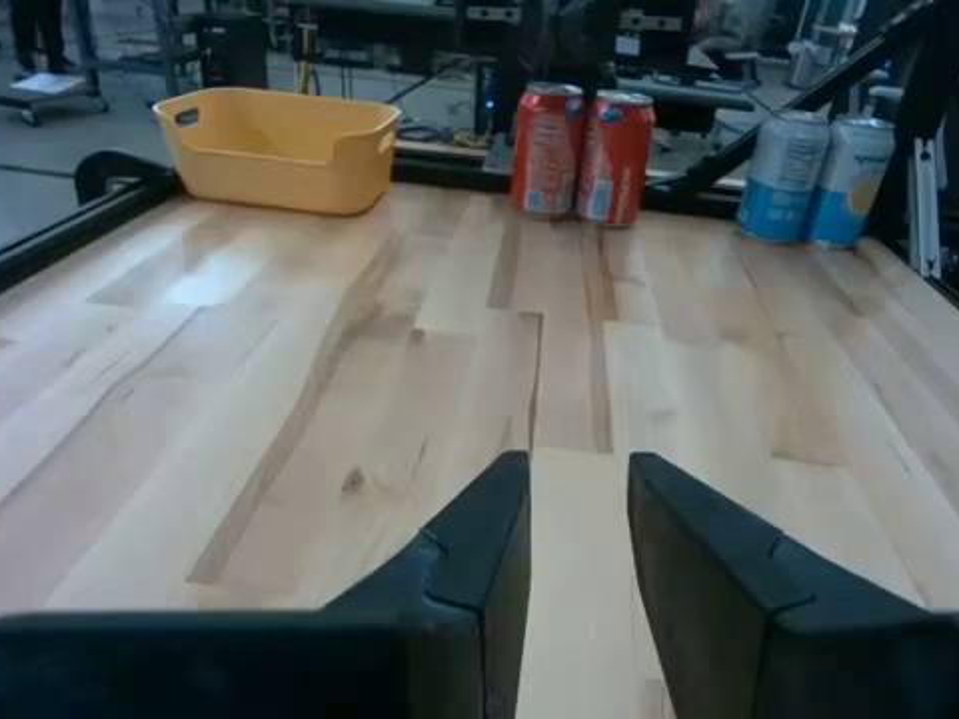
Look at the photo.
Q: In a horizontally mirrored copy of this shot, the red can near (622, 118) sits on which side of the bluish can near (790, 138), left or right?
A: Right
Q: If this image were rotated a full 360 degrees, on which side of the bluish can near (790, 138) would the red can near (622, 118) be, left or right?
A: Left
